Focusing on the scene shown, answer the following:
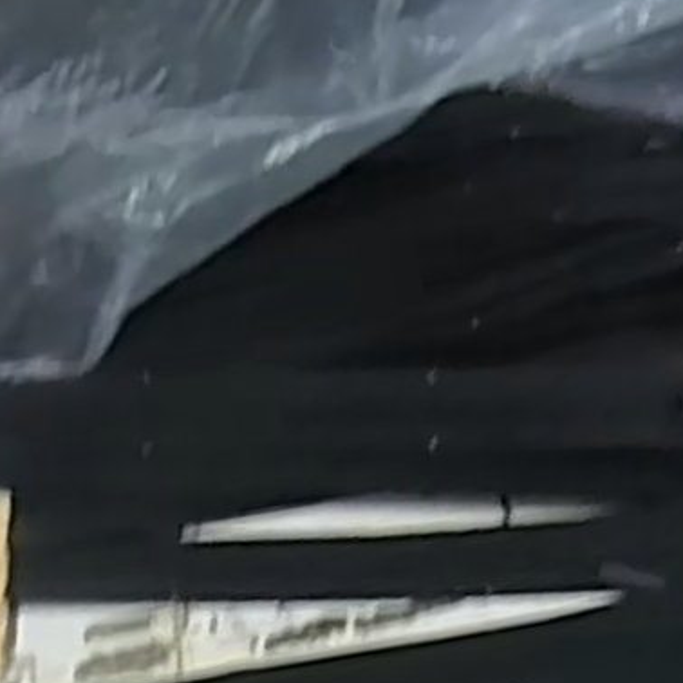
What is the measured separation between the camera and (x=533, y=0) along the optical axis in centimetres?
52.2

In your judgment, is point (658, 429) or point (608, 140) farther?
point (608, 140)

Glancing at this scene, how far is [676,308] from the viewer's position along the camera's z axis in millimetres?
526

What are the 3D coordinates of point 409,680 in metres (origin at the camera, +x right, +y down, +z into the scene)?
(0.023, 0.115, 0.466)

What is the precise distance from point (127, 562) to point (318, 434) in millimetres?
88

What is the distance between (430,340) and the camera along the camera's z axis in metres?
0.541

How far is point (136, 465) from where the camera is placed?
1.741 feet

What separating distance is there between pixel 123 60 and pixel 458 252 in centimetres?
17.8

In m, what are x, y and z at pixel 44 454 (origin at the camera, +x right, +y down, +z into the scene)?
(-0.116, 0.044, 0.529)

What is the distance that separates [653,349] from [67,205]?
23.6cm

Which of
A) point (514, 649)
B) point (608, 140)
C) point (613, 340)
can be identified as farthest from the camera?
point (608, 140)

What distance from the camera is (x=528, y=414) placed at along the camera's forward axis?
0.522m

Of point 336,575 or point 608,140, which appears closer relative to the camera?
point 336,575

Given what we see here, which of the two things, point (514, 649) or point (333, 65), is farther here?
point (333, 65)

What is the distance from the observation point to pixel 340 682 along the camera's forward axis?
18.54 inches

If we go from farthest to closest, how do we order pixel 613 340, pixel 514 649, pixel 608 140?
1. pixel 608 140
2. pixel 613 340
3. pixel 514 649

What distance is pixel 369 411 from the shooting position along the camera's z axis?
53.5cm

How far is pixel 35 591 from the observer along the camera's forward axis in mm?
502

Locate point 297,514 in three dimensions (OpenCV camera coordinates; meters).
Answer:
(-0.017, 0.066, 0.520)

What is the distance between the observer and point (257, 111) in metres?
0.529

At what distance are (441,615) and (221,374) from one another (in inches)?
5.30

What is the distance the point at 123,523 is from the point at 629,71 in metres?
0.288

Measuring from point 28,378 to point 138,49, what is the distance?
162mm
